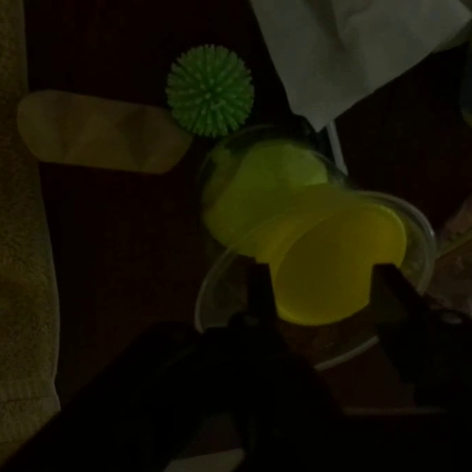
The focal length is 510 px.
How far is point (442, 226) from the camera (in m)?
0.344
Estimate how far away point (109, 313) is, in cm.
31.8
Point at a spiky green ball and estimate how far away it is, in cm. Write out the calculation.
Position in the image: (209, 90)
Endpoints: (210, 45), (210, 136)
Size in pixels = 136 - 45 = 91 px
Actual size ~ 3.9 cm
Distance from the camera = focal length * actual size / size in pixels = 510 * 3.9 / 91 = 21.9 cm
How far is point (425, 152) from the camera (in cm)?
30.1
